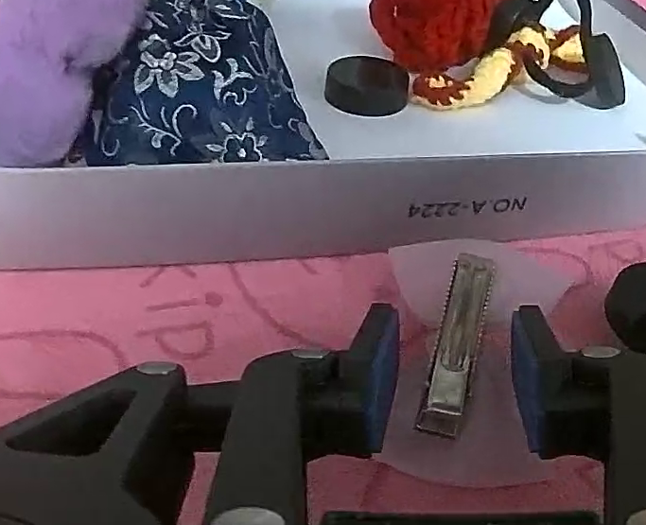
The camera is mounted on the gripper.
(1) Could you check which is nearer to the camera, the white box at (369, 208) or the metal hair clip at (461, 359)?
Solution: The metal hair clip sits closer.
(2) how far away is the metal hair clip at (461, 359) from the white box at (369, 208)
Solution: About 57 millimetres, straight-line.
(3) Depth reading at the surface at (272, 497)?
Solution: Close to 71 millimetres.
